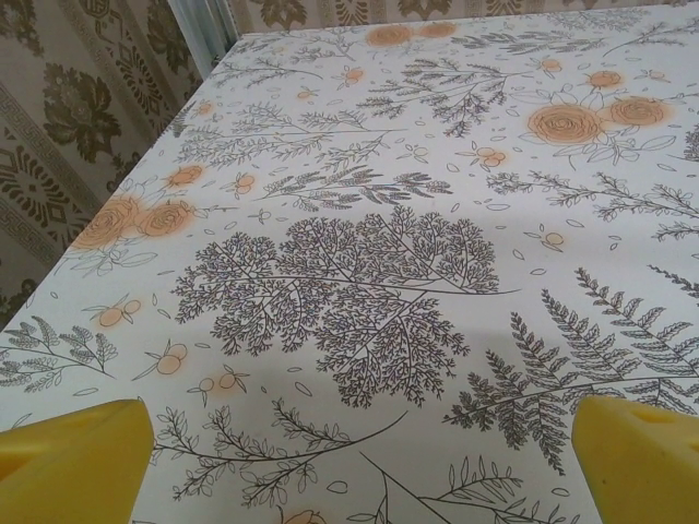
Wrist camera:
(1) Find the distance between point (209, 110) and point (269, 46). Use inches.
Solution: about 4.1 in
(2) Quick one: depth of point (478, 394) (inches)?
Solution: about 6.2 in
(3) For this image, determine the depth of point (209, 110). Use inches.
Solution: about 12.8 in
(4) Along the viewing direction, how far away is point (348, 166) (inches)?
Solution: about 10.0 in
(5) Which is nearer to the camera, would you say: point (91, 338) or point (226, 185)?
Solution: point (91, 338)
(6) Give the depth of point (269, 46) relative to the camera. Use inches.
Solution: about 15.1 in
